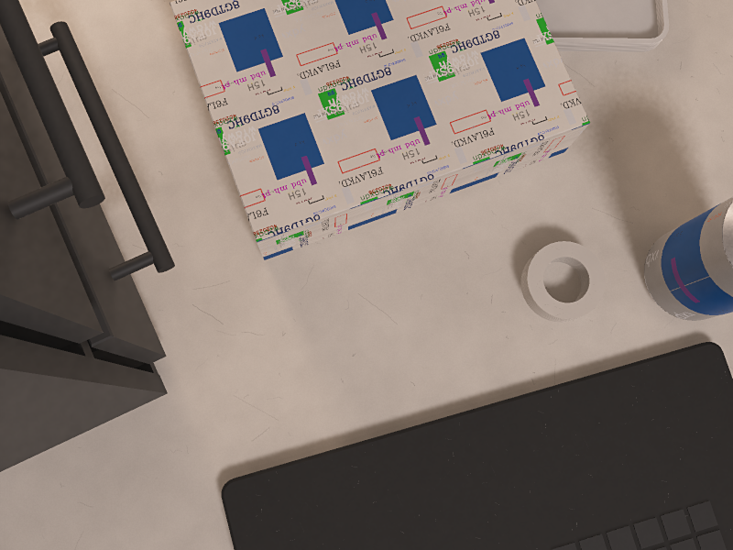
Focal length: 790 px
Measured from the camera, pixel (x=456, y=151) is 20.0 inches away.
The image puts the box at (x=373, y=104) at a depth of 20.1 inches.
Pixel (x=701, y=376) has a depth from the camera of 21.1 inches.
